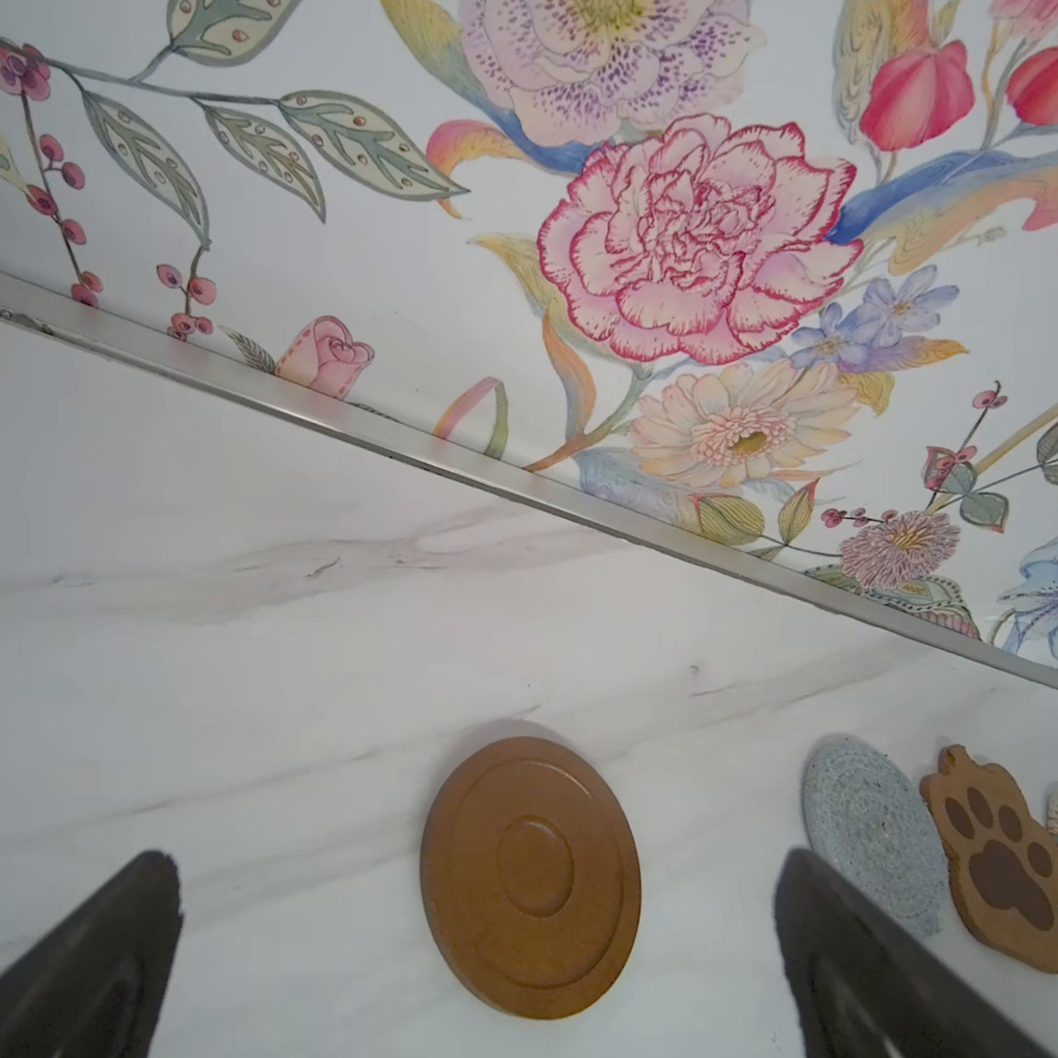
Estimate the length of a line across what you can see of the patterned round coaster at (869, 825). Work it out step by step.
Real size ~ 10.9 cm
Edges: (808, 765), (949, 891)
Size in pixels = sqrt((949 - 808)**2 + (891 - 765)**2) = 189 px
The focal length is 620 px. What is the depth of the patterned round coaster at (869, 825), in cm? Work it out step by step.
Depth = focal length * real size / size in pixels = 620 * 10.9 / 189 = 35.8 cm
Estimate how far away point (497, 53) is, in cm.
26.3
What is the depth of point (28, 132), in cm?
30.3
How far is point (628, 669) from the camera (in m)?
0.374
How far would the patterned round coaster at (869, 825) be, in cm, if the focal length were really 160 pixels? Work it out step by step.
Depth = focal length * real size / size in pixels = 160 * 10.9 / 189 = 9.2 cm
